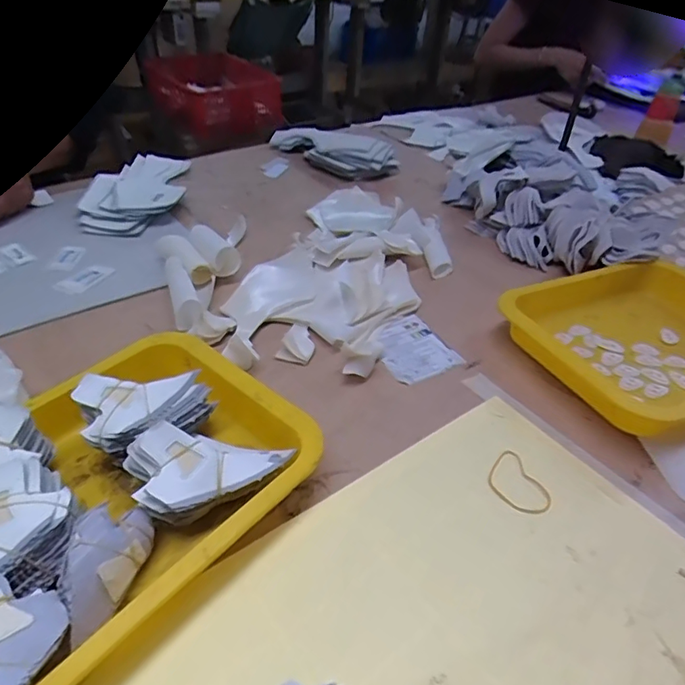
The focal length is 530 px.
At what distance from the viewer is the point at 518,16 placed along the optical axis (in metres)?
1.22

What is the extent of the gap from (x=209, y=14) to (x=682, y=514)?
2.49 metres

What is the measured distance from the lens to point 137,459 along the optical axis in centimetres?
34.4

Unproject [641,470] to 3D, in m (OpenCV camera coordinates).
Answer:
(0.236, 0.101, 0.417)

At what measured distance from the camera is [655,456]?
42.7 centimetres

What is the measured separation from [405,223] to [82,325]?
1.228 feet

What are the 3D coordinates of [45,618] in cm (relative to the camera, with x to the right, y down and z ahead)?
(-15.3, 14.2, 27.3)

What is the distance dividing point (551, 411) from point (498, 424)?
60mm

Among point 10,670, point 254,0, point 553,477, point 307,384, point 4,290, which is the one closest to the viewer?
point 10,670

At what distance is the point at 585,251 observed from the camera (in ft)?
2.01

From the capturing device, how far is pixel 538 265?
2.114 feet

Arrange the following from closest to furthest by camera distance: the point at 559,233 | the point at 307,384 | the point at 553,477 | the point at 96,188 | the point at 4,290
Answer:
the point at 553,477 < the point at 307,384 < the point at 4,290 < the point at 559,233 < the point at 96,188

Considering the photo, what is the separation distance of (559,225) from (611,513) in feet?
1.23

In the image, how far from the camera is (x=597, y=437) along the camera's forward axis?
1.452ft

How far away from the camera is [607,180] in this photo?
929 millimetres

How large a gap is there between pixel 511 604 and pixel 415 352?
242mm

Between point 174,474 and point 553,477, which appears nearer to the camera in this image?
point 174,474

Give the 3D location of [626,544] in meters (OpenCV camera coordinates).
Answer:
(0.196, 0.140, 0.366)

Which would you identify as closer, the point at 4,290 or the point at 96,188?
the point at 4,290

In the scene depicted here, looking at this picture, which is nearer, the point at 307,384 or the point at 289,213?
the point at 307,384

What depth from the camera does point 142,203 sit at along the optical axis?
0.68m

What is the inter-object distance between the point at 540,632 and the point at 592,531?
86mm

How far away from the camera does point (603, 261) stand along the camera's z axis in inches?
24.13
